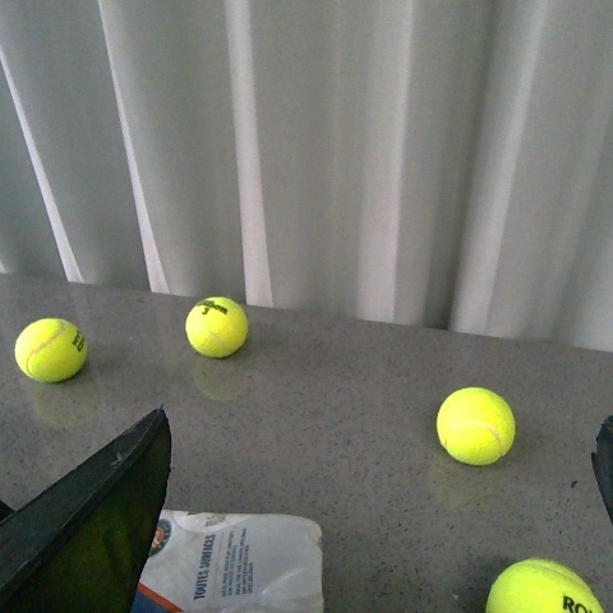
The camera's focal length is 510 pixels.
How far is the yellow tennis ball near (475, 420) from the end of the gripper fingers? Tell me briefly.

About 35.5 cm.

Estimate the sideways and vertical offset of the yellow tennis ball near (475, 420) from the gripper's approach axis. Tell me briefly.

Move 11.2 cm to the right and 22.5 cm down.

